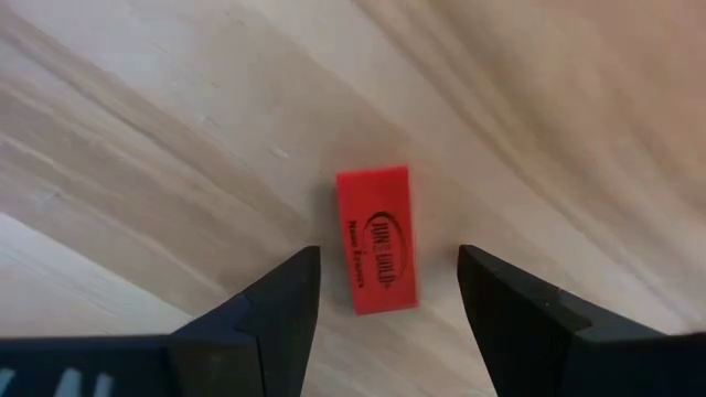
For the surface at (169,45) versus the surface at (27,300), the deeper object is the surface at (27,300).
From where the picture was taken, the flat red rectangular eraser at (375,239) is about 10.0 centimetres away.
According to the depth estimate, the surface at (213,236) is 10.7 centimetres from the camera.
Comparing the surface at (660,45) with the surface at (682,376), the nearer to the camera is the surface at (682,376).
